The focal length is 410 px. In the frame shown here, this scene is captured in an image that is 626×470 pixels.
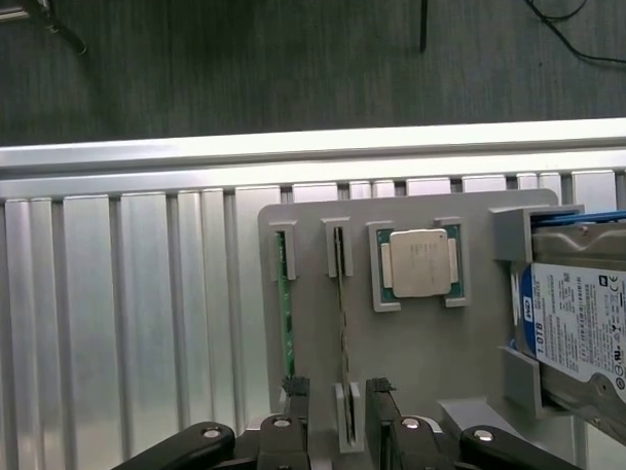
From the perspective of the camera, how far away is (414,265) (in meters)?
0.261

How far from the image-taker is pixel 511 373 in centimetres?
26.4

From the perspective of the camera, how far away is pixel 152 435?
277 mm

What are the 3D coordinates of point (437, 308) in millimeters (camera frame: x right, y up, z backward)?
(85, -50, -273)

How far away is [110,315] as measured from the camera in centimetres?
27.8

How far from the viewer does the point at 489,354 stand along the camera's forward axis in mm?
274

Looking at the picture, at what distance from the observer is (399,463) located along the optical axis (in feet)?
0.276

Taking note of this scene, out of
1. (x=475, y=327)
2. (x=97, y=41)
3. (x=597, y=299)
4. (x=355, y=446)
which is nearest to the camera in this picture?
(x=597, y=299)

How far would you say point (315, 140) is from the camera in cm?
28.4

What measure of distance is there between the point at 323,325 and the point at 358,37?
1080 mm

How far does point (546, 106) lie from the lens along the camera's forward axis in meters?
1.153

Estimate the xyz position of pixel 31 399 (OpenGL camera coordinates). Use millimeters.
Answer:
(-194, -113, -276)

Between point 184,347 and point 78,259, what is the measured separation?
9.5cm

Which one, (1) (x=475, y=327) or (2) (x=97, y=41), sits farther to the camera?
(2) (x=97, y=41)

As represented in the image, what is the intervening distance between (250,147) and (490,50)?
113.7 centimetres

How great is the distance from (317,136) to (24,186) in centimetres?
20.5

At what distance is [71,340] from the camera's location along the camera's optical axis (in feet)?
0.911

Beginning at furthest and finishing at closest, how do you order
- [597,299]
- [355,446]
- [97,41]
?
[97,41] > [355,446] > [597,299]

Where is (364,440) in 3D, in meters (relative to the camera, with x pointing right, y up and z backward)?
(0.035, -0.138, -0.268)

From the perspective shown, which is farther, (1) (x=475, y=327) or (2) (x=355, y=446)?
(1) (x=475, y=327)

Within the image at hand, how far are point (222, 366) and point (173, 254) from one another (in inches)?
3.34

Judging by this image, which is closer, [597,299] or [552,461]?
[552,461]

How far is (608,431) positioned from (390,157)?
197mm
